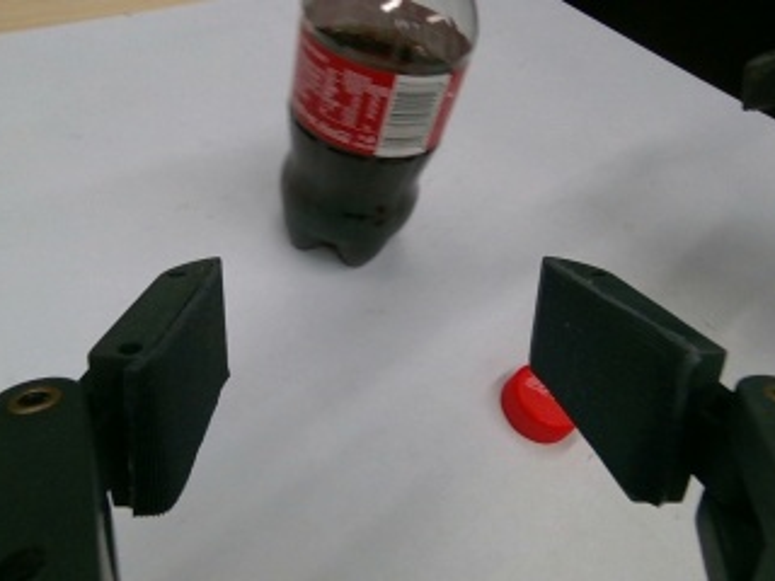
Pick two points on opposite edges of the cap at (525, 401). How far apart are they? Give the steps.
Physical size ≈ 3.0 cm
Edge pixels: (508, 378), (556, 442)
Size in pixels = √((556 - 508)² + (442 - 378)²) = 80 px
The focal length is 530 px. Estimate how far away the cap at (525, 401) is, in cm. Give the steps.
Depth = focal length × physical size / size in pixels = 530 × 3.0 / 80 = 19.9 cm
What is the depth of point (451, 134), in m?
0.327
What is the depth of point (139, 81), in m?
0.301
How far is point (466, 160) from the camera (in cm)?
31.1
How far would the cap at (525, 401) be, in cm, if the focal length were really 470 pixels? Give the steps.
Depth = focal length × physical size / size in pixels = 470 × 3.0 / 80 = 17.6 cm
